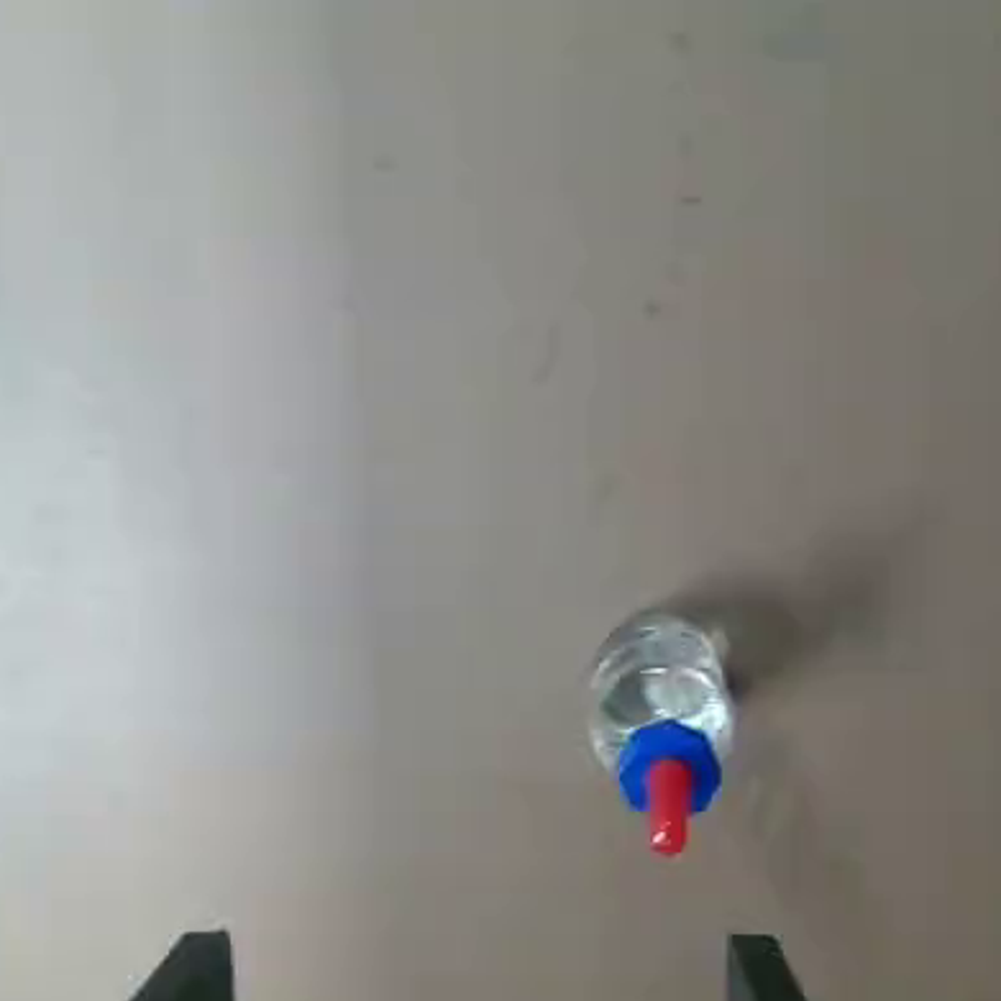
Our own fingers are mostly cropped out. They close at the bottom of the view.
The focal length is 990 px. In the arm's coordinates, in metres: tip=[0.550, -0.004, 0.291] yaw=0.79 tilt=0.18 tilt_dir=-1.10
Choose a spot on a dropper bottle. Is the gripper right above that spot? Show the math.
Dropper bottle: at (666, 705)
Spot straight below the gripper: (560, 547)
Error right in the image ≈ 0.042 m
Error up in the image ≈ -0.043 m
Image right, in the arm's axes = (cos(yaw), sin(yaw)) = (cos(0.79), sin(0.79)) = (0.704, 0.710)
Image up, in the arm's axes = (-sin(yaw), cos(yaw)) = (-0.710, 0.704)
Move = error right × image right + error up × image up = 0.042 × (0.704, 0.710) + (-0.043) × (-0.710, 0.704) = (0.060, 0.000) m
New position = tip + move = (0.550, -0.004) + (0.060, 0.000) = (0.610, -0.004) m
Length of the move = √(0.060² + 0.000²) = 0.060 m
Lined up (within 0.02 m)? 0.060 ≥ 0.02, so no
